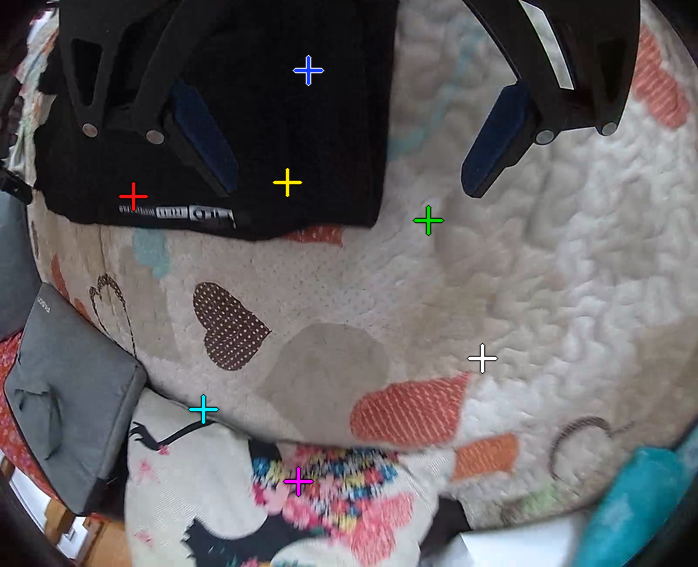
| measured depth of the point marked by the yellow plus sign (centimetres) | 13.3 |
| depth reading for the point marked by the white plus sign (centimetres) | 15.1 |
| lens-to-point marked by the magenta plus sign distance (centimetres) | 17.6 |
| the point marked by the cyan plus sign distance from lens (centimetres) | 24.5 |
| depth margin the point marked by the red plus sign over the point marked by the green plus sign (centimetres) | 2.3 |
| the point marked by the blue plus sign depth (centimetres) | 10.3 |
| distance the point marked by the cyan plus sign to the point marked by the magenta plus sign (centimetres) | 14.4 |
